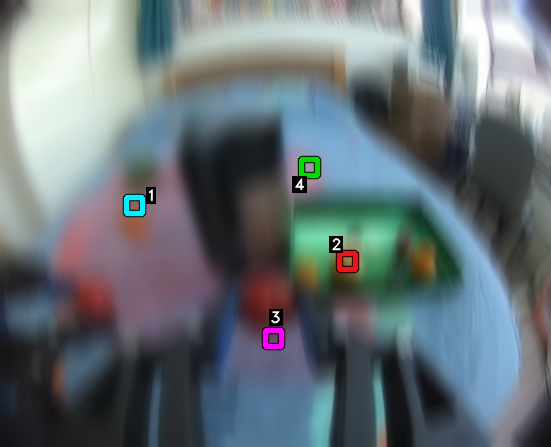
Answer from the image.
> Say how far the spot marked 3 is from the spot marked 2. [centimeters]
14.9 centimeters
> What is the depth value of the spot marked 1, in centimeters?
50.5 centimeters
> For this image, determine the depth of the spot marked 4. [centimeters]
59.3 centimeters
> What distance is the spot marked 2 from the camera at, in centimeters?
29.7 centimeters
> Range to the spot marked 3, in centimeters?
23.5 centimeters
